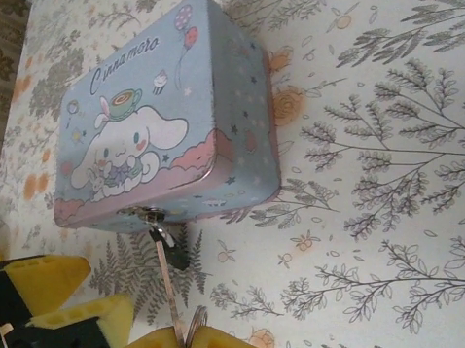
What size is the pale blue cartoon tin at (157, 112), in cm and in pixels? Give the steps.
True size ≈ 13.9 cm
Endpoints: (148, 28), (170, 221)
Size in the image = √((170 − 148)² + (221 − 28)²) = 194 px
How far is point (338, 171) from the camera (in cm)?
23.2
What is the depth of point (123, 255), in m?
0.36
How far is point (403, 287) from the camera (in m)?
0.20
